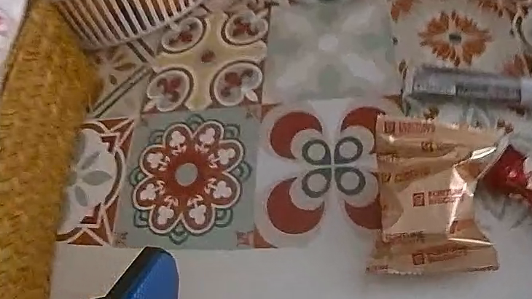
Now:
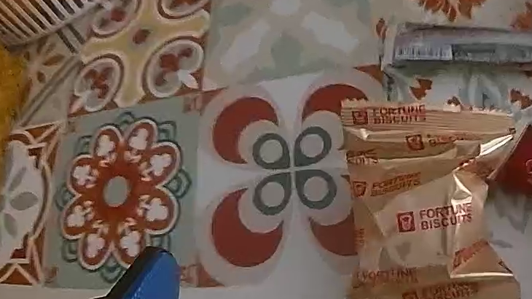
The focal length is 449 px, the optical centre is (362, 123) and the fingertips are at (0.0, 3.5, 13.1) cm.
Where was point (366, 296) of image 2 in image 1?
[385, 254]
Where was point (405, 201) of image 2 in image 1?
[418, 185]
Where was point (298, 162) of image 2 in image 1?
[337, 161]
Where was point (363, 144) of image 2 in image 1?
[389, 147]
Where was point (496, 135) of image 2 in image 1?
[484, 146]
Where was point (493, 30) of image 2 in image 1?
[487, 75]
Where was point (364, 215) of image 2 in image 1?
[388, 195]
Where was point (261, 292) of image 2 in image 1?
[305, 252]
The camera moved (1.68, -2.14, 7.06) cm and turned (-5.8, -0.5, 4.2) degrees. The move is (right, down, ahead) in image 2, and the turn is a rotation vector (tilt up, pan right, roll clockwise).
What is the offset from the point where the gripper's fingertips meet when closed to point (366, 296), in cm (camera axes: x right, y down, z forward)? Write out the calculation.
Match in image 1: (385, 254)
Lens distortion: small
Without the rotation = (385, 254) rotated by (5.8, 0.5, -4.2) degrees = (396, 204)
Parallax in y = 204 − 296 = -92 px
Pixels from centre = 204 − 123 = 81 px
Depth = (focal length × move down − pixels from centre × move ahead) / parallax = (449 × (-2.14) − 81 × 7.06) / (-92) = (-960.86 − 571.86) / (-92) = -1532.72 / (-92) = 16.7 cm
Right of the camera ≈ 0.2 cm
Down from the camera ≈ 6.7 cm
Offset = (right, down, depth) − fingertips = (0.2, 6.7, 16.7) − (0.0, 3.5, 13.1) = (0.2, 3.2, 3.6) cm
Between the fingers? no
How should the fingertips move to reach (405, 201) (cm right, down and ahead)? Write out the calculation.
Match in image 1: (418, 185)
Lens distortion: small
Without the rotation = (418, 185) rotated by (5.8, 0.5, -4.2) degrees = (424, 135)
Parallax in y = 135 − 201 = -66 px
Pixels from centre = 135 − 123 = 12 px
Depth = (focal length × move down − pixels from centre × move ahead) / parallax = (449 × (-2.14) − 12 × 7.06) / (-66) = (-960.86 − 84.72) / (-66) = -1045.58 / (-66) = 15.8 cm
Right of the camera = (x − centre x) × depth / focal length = (405 − 362) × 15.8 / 449 = 1.5 cm
Down from the camera = (y − centre y) × depth / focal length = (201 − 123) × 15.8 / 449 = 2.7 cm
Offset = (right, down, depth) − fingertips = (1.5, 2.7, 15.8) − (0.0, 3.5, 13.1) = (1.5, -0.8, 2.7) cm
Between the fingers? no
